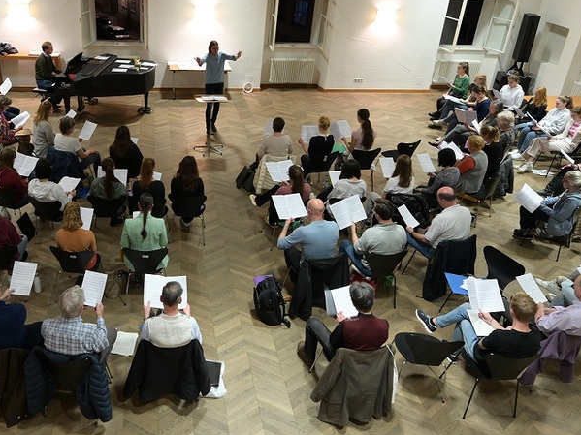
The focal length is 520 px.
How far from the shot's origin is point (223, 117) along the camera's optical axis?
413 inches

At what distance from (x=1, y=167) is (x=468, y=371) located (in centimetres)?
513

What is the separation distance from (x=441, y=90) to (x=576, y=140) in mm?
4767

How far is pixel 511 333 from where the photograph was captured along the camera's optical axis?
4246 millimetres

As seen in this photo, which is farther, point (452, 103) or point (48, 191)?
point (452, 103)

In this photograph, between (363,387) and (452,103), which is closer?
(363,387)

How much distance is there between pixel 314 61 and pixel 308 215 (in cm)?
799

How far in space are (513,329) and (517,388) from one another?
2.03 ft

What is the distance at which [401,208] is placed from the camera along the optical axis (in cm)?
575

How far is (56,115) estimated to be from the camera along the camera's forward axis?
9.53 metres

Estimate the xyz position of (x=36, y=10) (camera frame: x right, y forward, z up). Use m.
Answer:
(-5.50, 10.16, 4.51)

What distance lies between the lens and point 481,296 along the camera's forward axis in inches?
183

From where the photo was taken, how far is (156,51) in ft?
37.0

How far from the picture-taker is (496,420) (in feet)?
15.5

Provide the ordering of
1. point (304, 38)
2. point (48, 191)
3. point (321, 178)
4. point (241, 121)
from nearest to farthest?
point (48, 191)
point (321, 178)
point (241, 121)
point (304, 38)

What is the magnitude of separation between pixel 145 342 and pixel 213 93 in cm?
688

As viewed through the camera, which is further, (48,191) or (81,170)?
(81,170)

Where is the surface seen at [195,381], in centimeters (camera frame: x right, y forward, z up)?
(-78, 417, -129)

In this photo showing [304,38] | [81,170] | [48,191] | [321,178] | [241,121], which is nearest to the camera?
[48,191]

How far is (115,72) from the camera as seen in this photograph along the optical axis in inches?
366

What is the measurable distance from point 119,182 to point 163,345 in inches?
98.4

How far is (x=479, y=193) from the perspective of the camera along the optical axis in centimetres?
762

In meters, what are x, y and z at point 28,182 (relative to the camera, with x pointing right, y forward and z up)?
(-3.08, 5.65, 0.40)
